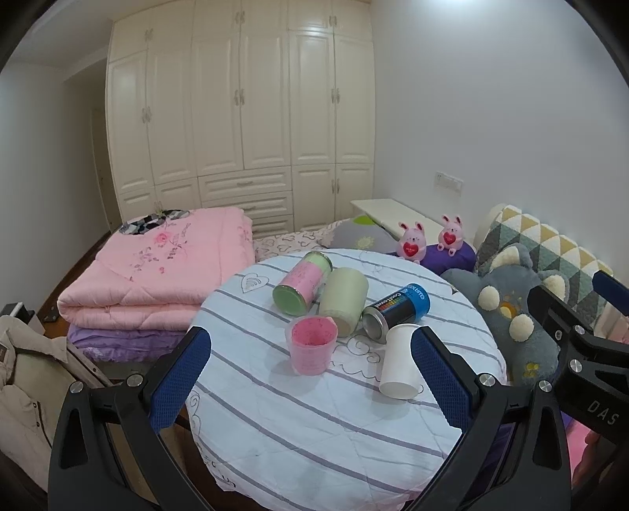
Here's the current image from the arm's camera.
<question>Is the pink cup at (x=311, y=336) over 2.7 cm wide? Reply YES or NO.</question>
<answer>YES</answer>
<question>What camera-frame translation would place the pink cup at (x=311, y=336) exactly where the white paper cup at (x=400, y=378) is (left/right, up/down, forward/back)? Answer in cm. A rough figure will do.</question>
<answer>11 cm to the right; 4 cm down; 8 cm back</answer>
